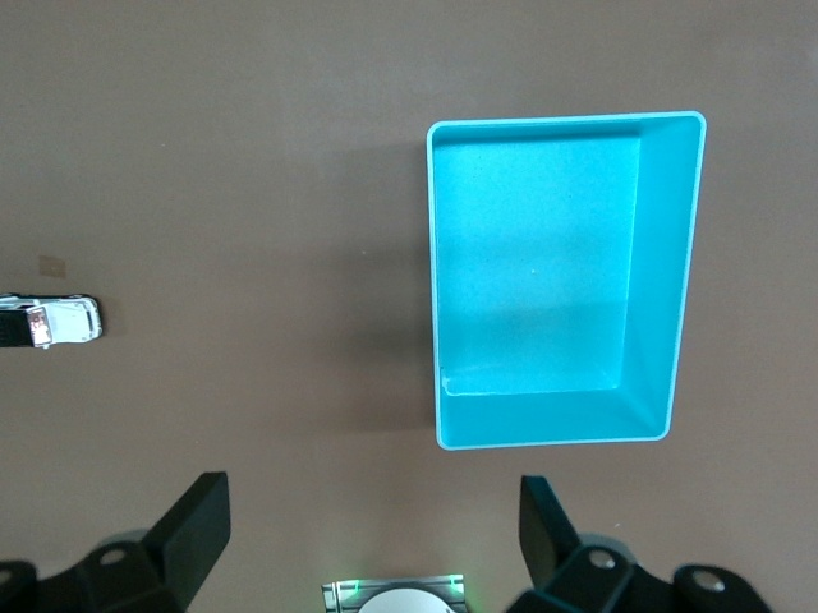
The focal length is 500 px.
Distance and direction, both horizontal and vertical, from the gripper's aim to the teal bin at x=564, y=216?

Jog 18.1 cm to the right and 11.6 cm up.

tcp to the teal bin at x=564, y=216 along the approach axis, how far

39.0 cm from the fingertips.

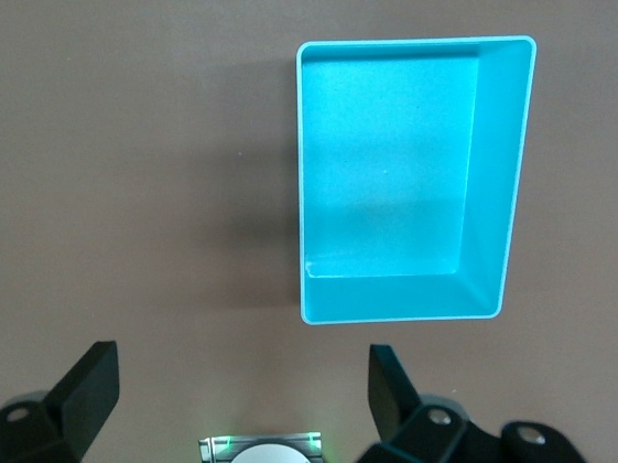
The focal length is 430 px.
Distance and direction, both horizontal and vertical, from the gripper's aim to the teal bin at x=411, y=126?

Jog 18.7 cm to the right and 10.9 cm up.

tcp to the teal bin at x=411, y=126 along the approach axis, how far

39.2 cm from the fingertips.

